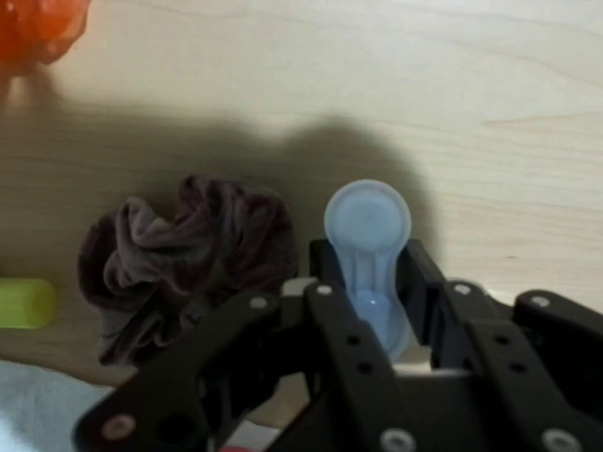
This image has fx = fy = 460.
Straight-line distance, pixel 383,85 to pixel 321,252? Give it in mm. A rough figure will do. ~75 mm.
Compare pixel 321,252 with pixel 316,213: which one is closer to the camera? Pixel 321,252.
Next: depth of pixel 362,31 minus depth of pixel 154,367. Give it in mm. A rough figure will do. ~83 mm.
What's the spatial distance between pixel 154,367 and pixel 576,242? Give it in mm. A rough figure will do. ~189 mm.
